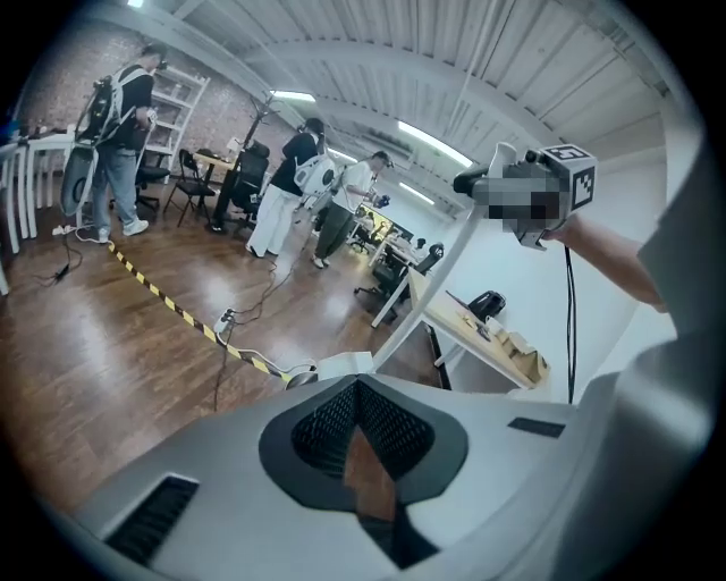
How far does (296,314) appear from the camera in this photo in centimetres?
133.8

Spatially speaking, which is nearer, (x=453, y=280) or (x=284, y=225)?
(x=284, y=225)

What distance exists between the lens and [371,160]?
1969mm

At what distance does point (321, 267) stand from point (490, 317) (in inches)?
83.13

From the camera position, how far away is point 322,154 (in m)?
1.470

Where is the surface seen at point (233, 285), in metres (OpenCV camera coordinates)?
(-0.998, 0.000, 1.182)

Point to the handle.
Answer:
(446, 270)

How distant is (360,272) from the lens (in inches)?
121.70

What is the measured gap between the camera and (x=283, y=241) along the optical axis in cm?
192.6

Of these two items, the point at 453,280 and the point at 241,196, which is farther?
the point at 453,280

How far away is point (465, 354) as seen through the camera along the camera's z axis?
4.882ft

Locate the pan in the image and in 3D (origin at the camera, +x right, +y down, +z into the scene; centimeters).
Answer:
(301,380), at (-24.3, 40.4, 64.8)

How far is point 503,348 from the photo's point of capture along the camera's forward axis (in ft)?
2.884

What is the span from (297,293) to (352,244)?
11.656 ft

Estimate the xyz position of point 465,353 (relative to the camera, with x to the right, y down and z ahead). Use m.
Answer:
(1.084, 0.691, 1.497)

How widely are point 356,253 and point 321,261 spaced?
6.158 feet

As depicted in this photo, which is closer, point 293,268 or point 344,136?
point 293,268

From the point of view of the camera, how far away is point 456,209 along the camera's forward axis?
443.4 cm

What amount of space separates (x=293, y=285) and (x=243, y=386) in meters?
1.105
